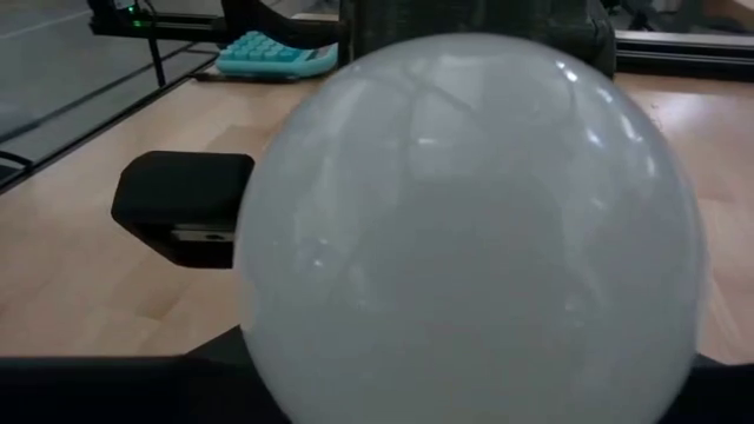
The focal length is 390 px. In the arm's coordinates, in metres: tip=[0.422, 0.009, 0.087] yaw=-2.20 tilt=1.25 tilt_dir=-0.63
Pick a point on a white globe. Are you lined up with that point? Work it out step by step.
White globe: pixel (469, 253)
Spot straight below the gripper: (405, 421)
Error right in the image ~ 0.001 m
Error up in the image ~ -0.036 m (as if seen from straight overhead; perspective puts the point's pixel above the landing spot)
Image right, in the arm's axes = (cos(yaw), sin(yaw)) = (cos(-2.20), sin(-2.20)) = (-0.589, -0.808)
Image up, in the arm's axes = (-sin(yaw), cos(yaw)) = (0.808, -0.589)
Move = error right * image right + error up * image up = 0.001 * (-0.589, -0.808) + (-0.036) * (0.808, -0.589) = (-0.030, 0.020) m
New position = tip + move = (0.422, 0.009) + (-0.030, 0.020) = (0.392, 0.029) m
Distance to move = sqrt((-0.030)**2 + 0.020**2) = 0.036 m
Lined up (within 0.02 m)? 0.036 >= 0.02, so no
